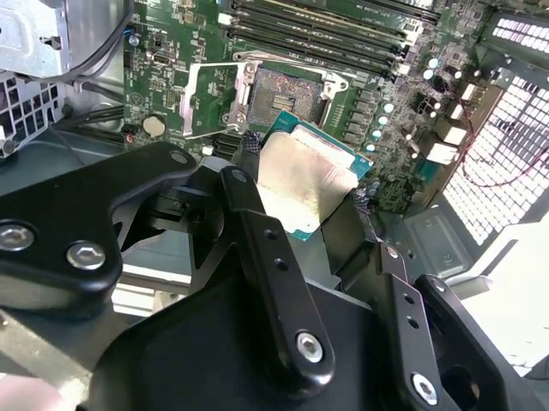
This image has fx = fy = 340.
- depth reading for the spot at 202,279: 0.101 meters.
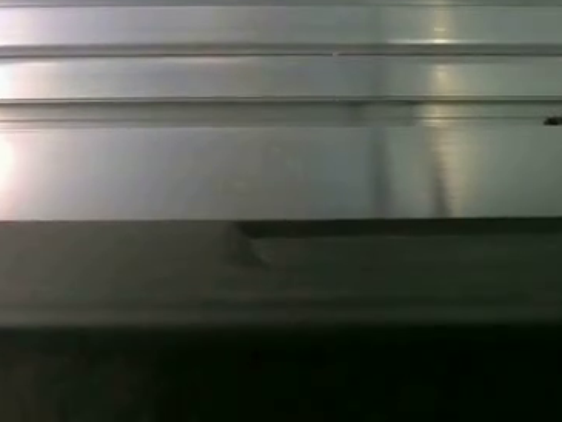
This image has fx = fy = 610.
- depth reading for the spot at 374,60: 0.212 meters.
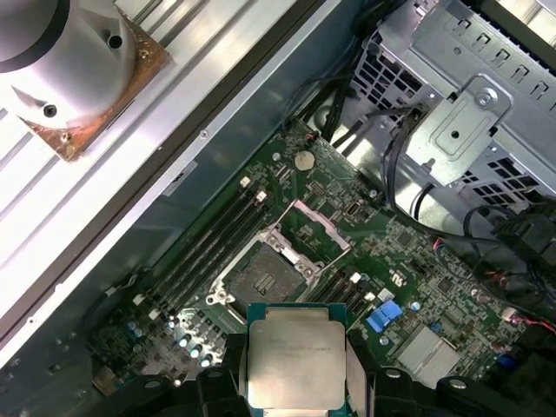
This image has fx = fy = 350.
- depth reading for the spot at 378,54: 0.277 meters.
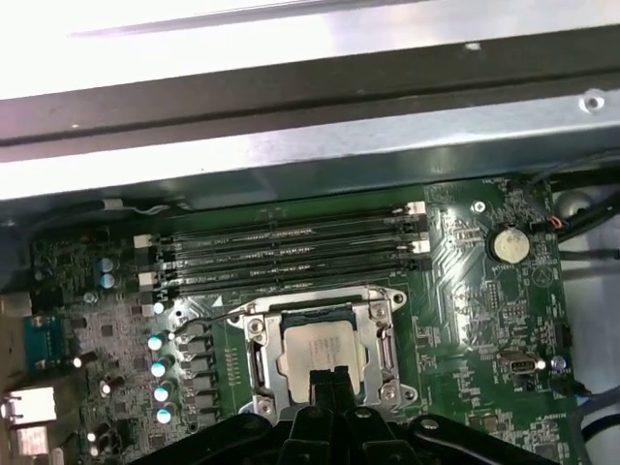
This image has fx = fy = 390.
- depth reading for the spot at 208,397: 0.214 meters.
